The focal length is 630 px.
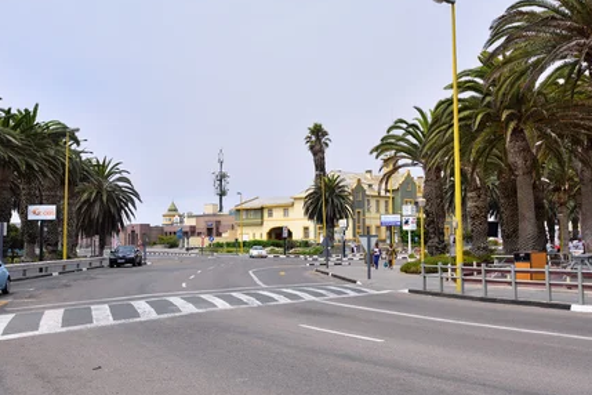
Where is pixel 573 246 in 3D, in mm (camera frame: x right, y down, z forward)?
(15096, 2669, 33635)

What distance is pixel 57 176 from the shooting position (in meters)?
52.9

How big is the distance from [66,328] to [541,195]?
32.3m

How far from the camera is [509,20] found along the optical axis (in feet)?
78.5

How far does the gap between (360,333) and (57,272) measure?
120 feet

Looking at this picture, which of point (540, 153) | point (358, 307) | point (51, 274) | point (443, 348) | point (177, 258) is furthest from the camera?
point (177, 258)

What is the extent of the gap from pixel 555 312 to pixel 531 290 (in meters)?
5.66

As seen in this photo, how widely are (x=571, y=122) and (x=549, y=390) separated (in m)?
23.5

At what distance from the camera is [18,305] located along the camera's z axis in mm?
19948

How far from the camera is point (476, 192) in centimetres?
3625

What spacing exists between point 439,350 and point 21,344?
7498 millimetres

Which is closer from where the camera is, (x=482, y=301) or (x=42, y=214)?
(x=482, y=301)

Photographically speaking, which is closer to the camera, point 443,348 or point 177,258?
point 443,348

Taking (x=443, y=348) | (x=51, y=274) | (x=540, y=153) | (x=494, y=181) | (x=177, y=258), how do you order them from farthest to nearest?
(x=177, y=258) → (x=494, y=181) → (x=51, y=274) → (x=540, y=153) → (x=443, y=348)

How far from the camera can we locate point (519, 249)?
97.4ft

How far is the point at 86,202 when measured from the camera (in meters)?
70.2

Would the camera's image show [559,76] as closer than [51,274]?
Yes

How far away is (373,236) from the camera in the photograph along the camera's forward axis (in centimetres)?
3069

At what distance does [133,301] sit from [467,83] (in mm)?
19465

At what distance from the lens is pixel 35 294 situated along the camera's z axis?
24.6 metres

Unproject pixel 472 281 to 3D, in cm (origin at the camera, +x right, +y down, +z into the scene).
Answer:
(629, 298, 2220)

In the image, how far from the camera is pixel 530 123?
1104 inches

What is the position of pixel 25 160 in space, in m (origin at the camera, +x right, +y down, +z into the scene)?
(-17.96, -2.43, 43.37)
